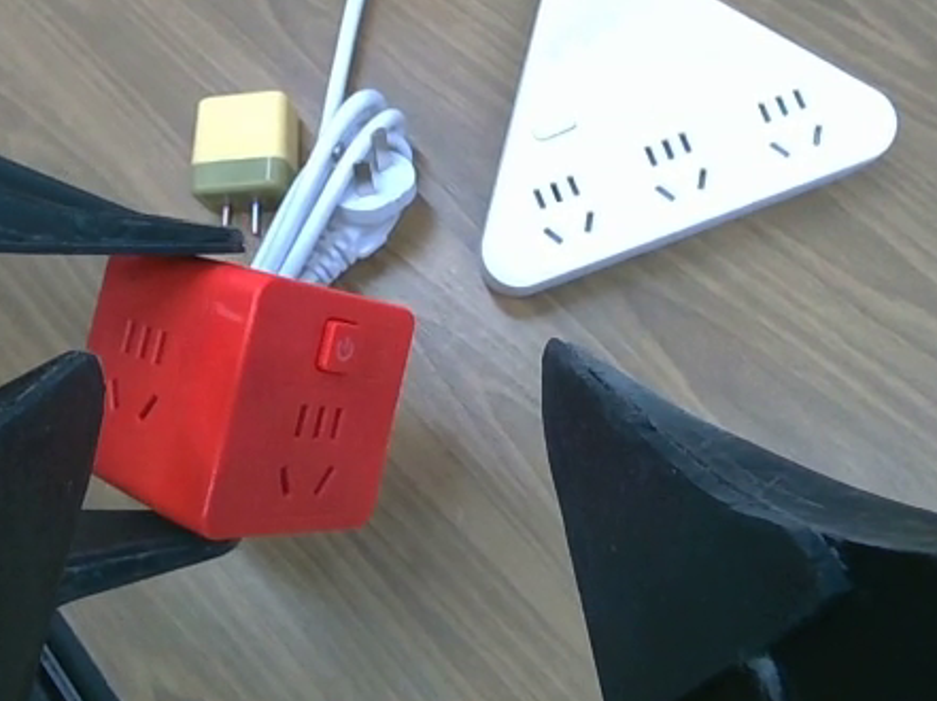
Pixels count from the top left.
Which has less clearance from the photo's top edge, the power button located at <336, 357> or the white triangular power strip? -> The white triangular power strip.
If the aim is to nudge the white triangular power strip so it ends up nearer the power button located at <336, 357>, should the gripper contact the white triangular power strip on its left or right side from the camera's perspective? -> Right.
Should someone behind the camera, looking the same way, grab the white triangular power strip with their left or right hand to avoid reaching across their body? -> Right.
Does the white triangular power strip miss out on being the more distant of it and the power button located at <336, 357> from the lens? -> No.
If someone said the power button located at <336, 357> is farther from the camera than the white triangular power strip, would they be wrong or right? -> Wrong.
